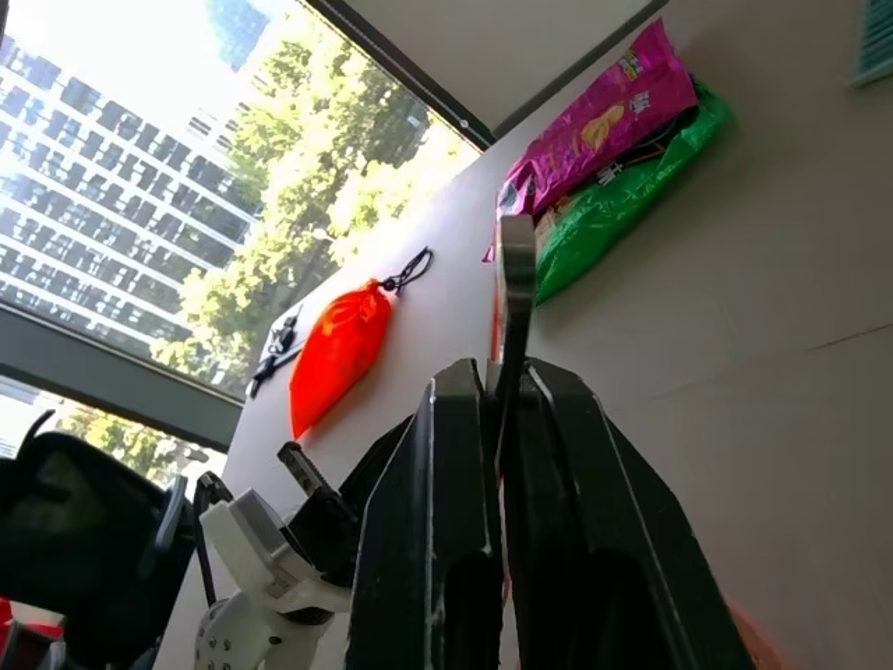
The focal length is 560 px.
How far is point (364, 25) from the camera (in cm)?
74.5
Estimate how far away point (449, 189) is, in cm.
71.0
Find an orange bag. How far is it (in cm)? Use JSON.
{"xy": [345, 341], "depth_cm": 62.2}
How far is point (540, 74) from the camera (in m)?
0.730
